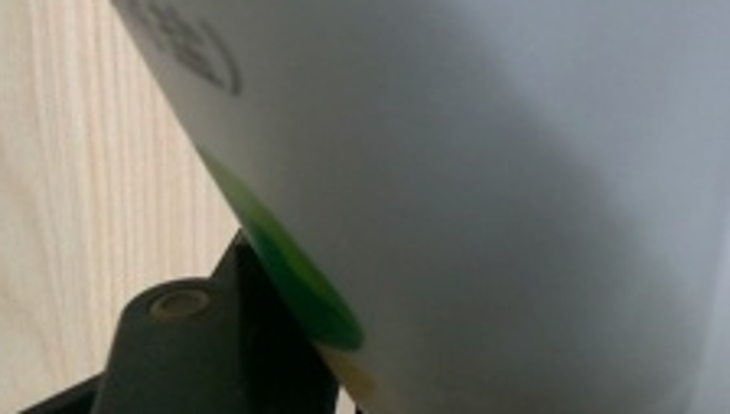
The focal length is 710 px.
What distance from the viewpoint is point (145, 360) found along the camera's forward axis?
2.71 inches

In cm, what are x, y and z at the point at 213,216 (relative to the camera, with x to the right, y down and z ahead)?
(-6.7, 0.4, 32.9)

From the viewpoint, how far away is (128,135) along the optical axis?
0.26 metres

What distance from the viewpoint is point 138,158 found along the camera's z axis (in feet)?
0.89

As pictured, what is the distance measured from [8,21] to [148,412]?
17.7 cm

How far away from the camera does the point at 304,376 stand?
8.3 centimetres

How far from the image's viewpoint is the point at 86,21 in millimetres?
233

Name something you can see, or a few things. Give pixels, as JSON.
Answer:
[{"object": "bag", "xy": [536, 105]}]

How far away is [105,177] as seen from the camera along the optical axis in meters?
0.25

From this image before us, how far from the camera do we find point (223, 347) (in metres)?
0.07

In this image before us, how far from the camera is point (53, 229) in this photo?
0.23 metres

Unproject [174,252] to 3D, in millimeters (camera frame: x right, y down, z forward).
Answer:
(-76, 18, 301)
